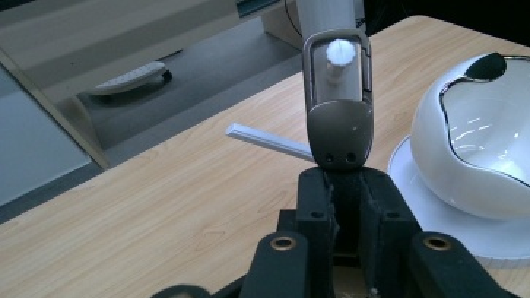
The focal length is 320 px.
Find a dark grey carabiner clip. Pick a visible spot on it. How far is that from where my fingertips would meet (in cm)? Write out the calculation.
Where the fingertips would meet: at (338, 193), depth ≈ 11.2 cm
Dark grey carabiner clip: at (340, 117), depth ≈ 11.0 cm
Forward = object depth − fingertip depth = 11.0 − 11.2 = -0.2 cm
Right of the fingertips ≈ 0.1 cm
Down from the fingertips ≈ -2.6 cm
Straight-line distance = √(forward² + right² + down²) = √((-0.2)² + 0.1² + (-2.6)²) = 2.6 cm
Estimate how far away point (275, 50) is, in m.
1.81
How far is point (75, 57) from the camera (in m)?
1.10
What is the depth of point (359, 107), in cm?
10.7
